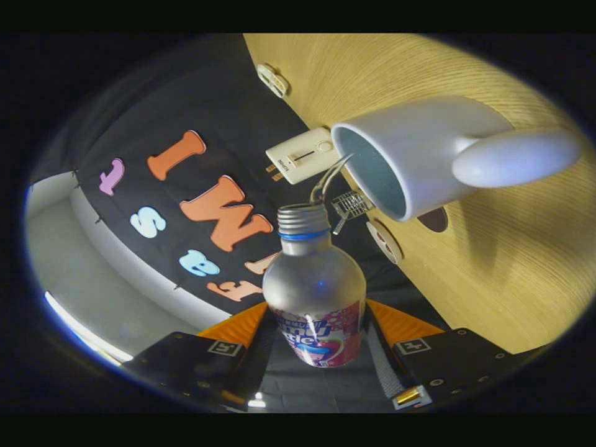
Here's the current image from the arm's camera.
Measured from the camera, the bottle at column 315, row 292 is 10.0 centimetres away.
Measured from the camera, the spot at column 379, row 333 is 8.8 centimetres away.
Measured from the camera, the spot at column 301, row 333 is 10.4 centimetres away.
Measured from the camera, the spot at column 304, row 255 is 10.8 centimetres away.
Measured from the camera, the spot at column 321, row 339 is 10.3 centimetres away.
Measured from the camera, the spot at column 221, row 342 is 7.6 centimetres away.
